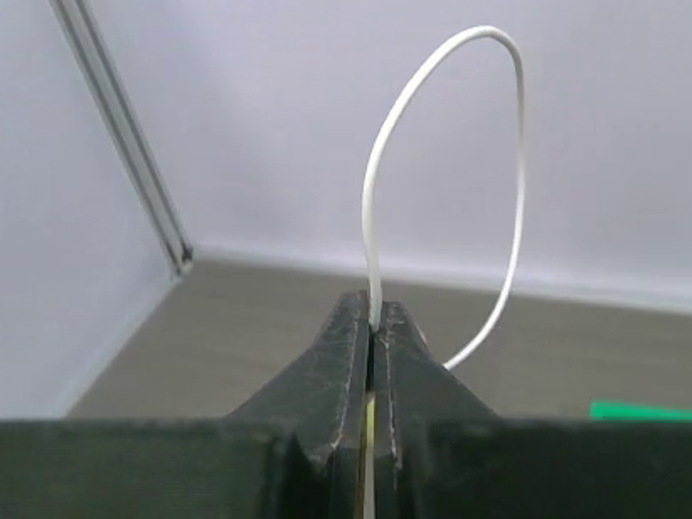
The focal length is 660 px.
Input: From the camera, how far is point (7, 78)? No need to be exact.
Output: 71 cm
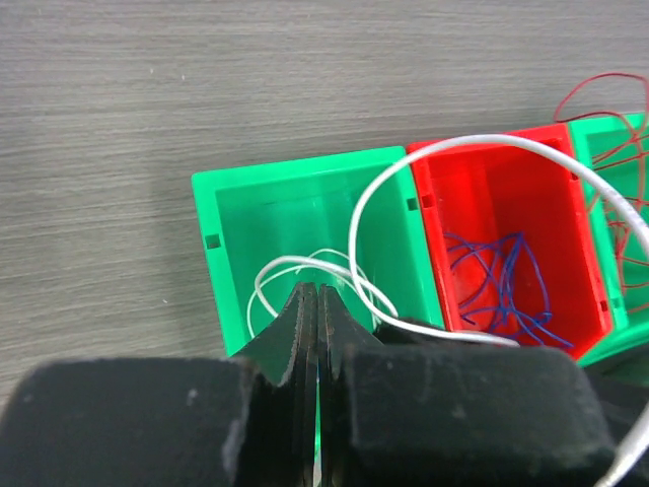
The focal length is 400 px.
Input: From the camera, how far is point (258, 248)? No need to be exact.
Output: 28 cm
